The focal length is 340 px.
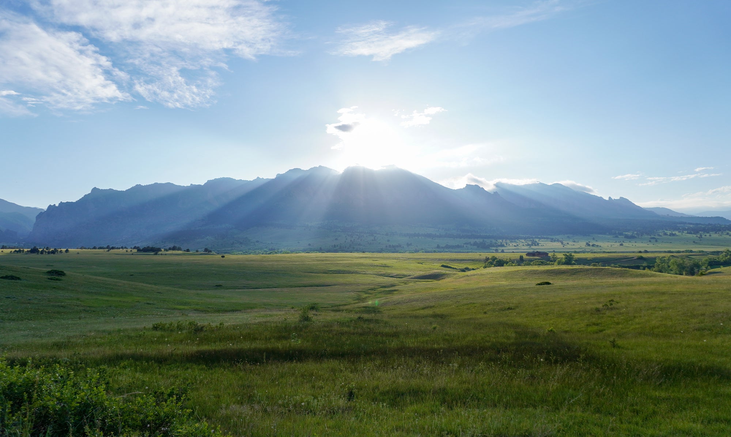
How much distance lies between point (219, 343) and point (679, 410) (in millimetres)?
18001

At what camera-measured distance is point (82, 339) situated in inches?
766

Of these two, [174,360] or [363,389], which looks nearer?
[363,389]

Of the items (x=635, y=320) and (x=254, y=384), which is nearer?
(x=254, y=384)

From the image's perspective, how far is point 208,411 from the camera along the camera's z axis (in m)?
9.00

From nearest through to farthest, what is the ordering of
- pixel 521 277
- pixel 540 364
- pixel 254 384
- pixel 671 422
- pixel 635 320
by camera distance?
pixel 671 422 → pixel 254 384 → pixel 540 364 → pixel 635 320 → pixel 521 277

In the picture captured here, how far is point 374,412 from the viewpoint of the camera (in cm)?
910

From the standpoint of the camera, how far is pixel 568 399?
33.6 feet

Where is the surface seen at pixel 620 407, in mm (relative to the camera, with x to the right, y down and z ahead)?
(7218, 5358, 9688)

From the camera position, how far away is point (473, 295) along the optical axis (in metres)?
50.9

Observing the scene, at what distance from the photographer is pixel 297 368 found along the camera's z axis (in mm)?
13250

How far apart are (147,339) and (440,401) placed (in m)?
17.1

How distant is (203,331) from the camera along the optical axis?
21016mm

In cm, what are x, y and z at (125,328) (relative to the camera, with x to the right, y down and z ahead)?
(-1789, 816, 2544)

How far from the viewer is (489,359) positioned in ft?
47.1

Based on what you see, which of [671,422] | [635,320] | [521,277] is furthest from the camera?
[521,277]

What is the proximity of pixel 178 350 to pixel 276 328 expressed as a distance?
7393mm

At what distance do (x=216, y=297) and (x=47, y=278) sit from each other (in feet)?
79.9

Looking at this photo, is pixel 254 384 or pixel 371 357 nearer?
pixel 254 384

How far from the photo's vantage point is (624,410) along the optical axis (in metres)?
9.51

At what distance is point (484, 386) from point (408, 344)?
6273 millimetres

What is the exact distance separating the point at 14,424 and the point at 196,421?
3.48 m

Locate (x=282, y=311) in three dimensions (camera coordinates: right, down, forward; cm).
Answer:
(-1087, 1219, 4488)
